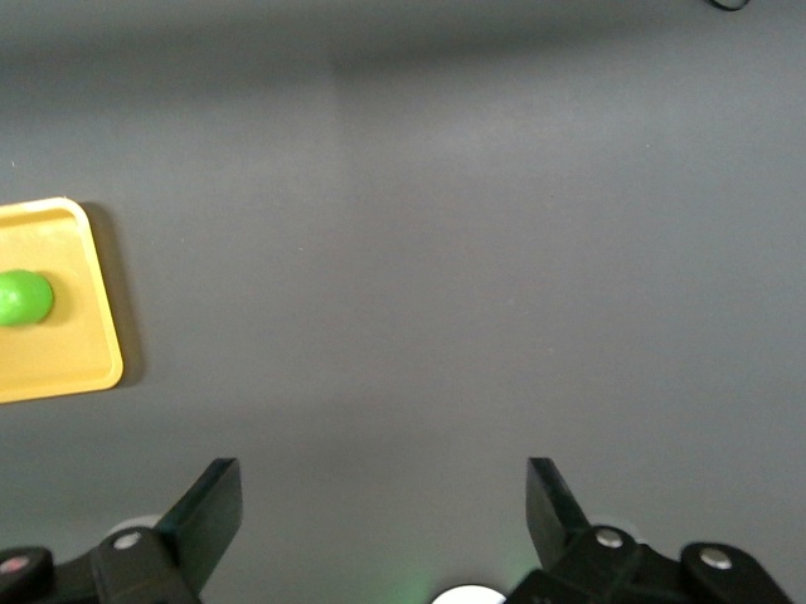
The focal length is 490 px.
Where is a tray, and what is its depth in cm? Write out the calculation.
Position in the image: (68, 352)
Endpoints: (36, 202), (63, 394)
Size in the image = sqrt((63 - 36)^2 + (394 - 202)^2) = 194 px
Actual size ≈ 26.9 cm
Distance = focal length * actual size / size in the image = 490 * 26.9 / 194 = 67.9 cm
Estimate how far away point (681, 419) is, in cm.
67.6
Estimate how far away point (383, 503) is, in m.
0.717
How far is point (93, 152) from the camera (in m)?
0.656
